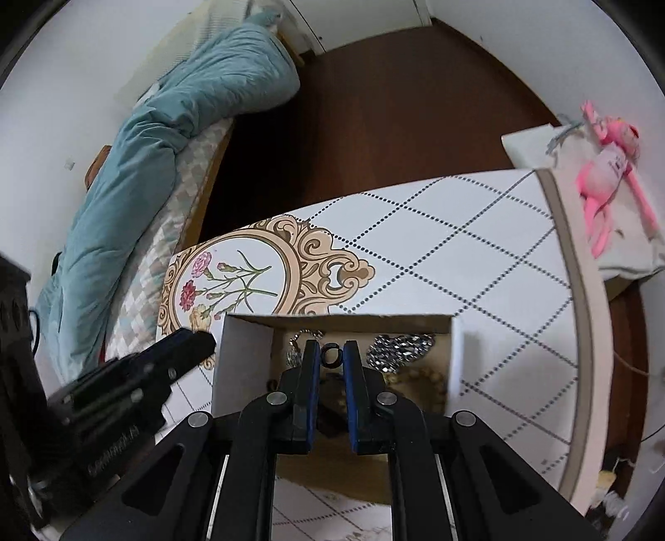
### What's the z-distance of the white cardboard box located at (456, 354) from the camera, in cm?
about 12.1 cm

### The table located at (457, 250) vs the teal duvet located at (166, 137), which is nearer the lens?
the table

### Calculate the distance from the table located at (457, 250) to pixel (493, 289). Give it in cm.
about 4.7 cm

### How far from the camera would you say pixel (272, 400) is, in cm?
about 8.0 cm

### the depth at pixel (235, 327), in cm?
about 20.8 cm

